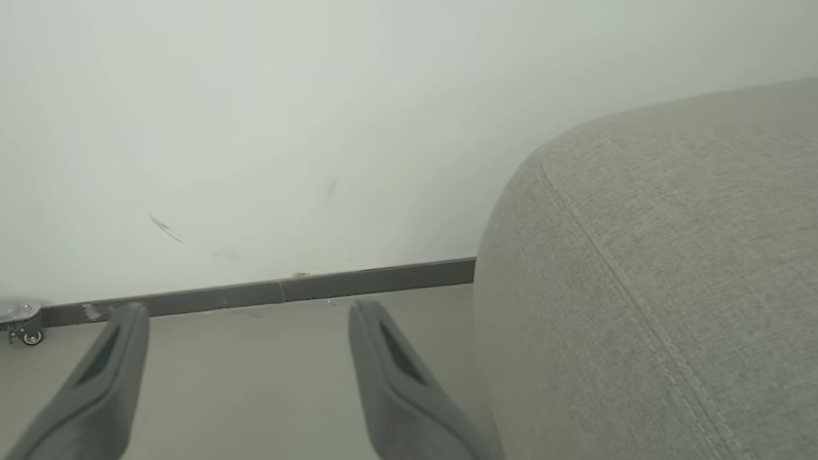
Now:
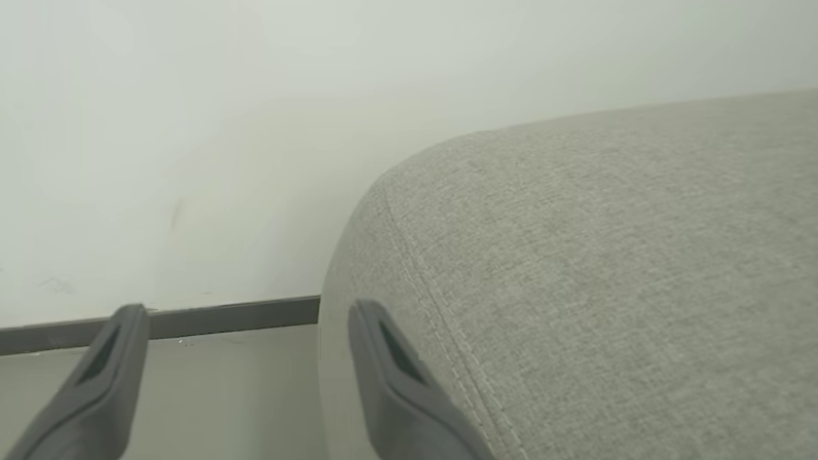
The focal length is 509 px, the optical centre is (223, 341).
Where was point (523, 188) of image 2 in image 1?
[648, 157]
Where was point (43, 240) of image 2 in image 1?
[221, 217]
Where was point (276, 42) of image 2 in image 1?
[432, 40]
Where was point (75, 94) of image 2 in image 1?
[259, 96]
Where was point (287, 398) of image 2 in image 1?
[429, 348]
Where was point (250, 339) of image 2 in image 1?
[392, 298]
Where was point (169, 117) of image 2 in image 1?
[334, 109]
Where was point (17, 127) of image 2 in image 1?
[211, 126]
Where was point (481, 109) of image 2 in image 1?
[620, 83]
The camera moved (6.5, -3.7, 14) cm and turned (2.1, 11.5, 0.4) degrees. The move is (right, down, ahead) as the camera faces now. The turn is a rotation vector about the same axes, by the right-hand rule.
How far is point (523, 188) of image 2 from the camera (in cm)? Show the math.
In image 1: (648, 157)
Lens distortion: too large to triangulate
Estimated depth ≈ 23.6 cm
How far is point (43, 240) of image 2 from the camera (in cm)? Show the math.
In image 1: (221, 217)
Lens distortion: small
Without the rotation = (221, 217) rotated by (-2.1, -11.5, -0.4) degrees = (117, 235)
Parallax in x = 117 − 43 = 74 px
Pixels from centre = 117 − 223 = -106 px
Depth = (focal length × move right − pixels from centre × move ahead) ÷ parallax = (509 × 6.5 − (-106) × 14) ÷ 74 = (3308.5 − (-1484)) ÷ 74 = 4792.5 ÷ 74 = 64.8 cm
